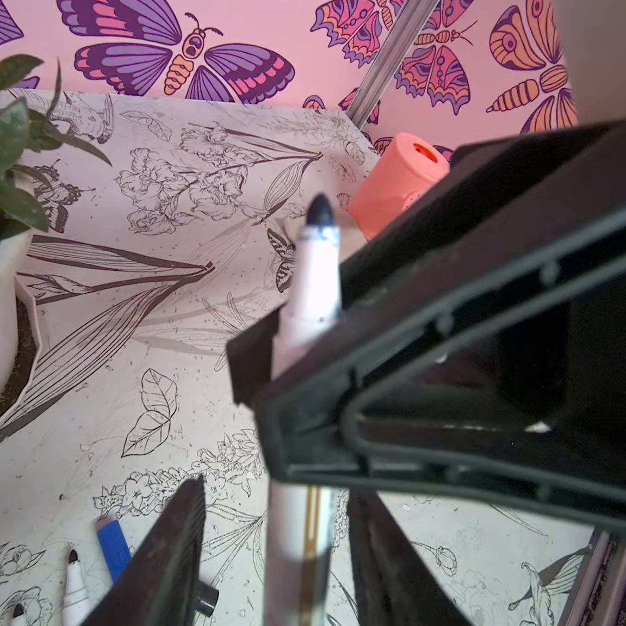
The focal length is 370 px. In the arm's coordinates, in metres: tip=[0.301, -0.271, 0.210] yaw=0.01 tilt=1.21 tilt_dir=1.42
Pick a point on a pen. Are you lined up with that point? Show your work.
Pen: at (298, 565)
Going straight down, the gripper lands at: (152, 580)
Error right in the image ≈ -0.002 m
Error up in the image ≈ -0.014 m, ignoring height (the point only appears above the landing spot because of the viewpoint)
Image right, in the arm's axes = (cos(yaw), sin(yaw)) = (cos(0.01), sin(0.01)) = (1.000, 0.010)
Image up, in the arm's axes = (-sin(yaw), cos(yaw)) = (-0.010, 1.000)
Move = error right × image right + error up × image up = -0.002 × (1.000, 0.010) + (-0.014) × (-0.010, 1.000) = (-0.002, -0.014) m
Goal = tip + move = (0.301, -0.271) + (-0.002, -0.014) = (0.299, -0.285) m
Length of the move = √((-0.002)² + (-0.014)²) = 0.014 m
Lined up (within 0.02 m)? 0.014 < 0.02, so yes
